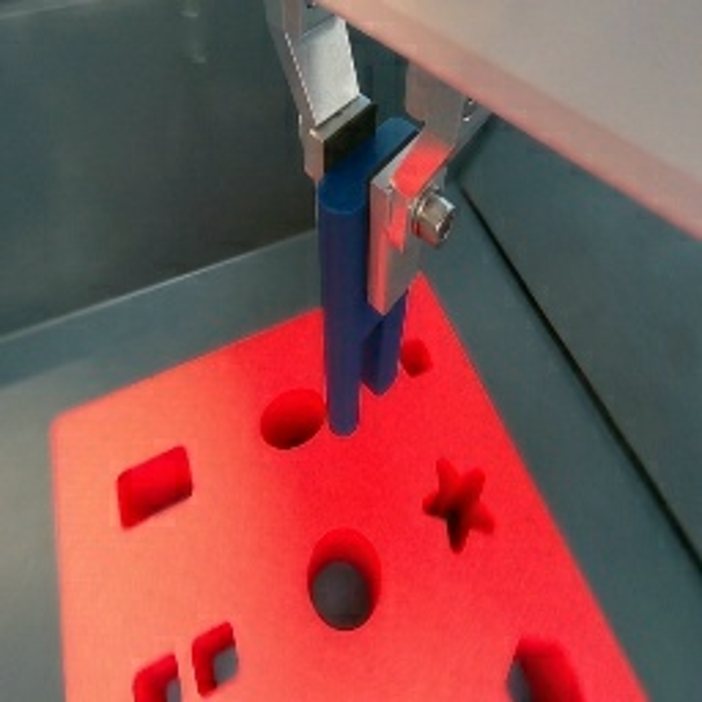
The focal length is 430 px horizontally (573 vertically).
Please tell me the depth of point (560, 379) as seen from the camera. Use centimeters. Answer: 31.7 cm
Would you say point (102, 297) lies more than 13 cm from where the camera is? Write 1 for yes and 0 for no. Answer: 1
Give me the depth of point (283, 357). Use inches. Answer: 9.9 in
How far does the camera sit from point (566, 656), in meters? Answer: 0.193 m
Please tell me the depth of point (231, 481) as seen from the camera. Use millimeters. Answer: 217 mm
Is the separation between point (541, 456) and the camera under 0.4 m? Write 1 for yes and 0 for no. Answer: 1
